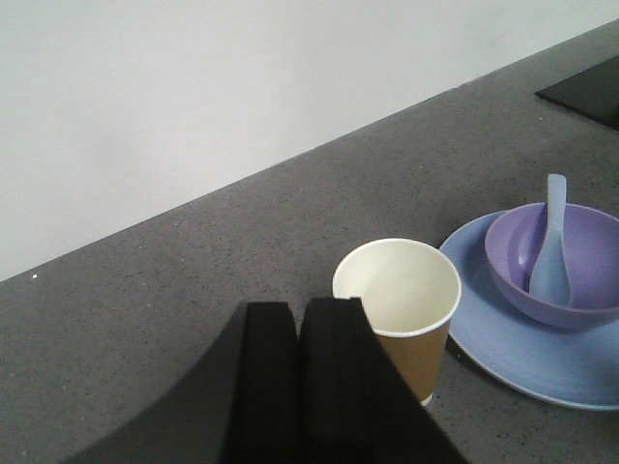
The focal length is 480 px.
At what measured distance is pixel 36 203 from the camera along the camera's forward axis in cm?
57.5

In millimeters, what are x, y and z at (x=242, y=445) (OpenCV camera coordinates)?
(-8, 34, 71)

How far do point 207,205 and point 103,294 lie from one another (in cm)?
17.8

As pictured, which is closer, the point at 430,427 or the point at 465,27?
the point at 430,427

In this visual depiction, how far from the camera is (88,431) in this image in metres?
0.43

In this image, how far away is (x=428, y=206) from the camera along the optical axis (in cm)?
59.0

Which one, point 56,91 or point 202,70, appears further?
point 202,70

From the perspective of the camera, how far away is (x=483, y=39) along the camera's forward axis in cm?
77.9

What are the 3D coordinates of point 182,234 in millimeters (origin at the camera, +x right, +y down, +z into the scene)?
(-150, 27, 622)

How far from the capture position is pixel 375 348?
93 mm

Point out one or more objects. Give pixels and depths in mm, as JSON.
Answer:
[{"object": "pale spoon", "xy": [551, 262], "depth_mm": 466}, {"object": "lavender bowl", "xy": [592, 261], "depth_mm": 467}, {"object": "brown paper cup", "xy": [410, 320], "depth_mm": 385}, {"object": "pale blue plate", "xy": [504, 353], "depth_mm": 415}]

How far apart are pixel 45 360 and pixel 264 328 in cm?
48.8

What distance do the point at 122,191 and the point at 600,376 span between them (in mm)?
546

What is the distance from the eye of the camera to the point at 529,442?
1.207ft

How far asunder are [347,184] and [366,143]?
10.1 cm

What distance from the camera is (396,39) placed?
69.9cm

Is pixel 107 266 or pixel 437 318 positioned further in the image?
pixel 107 266

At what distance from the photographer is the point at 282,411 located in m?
0.08
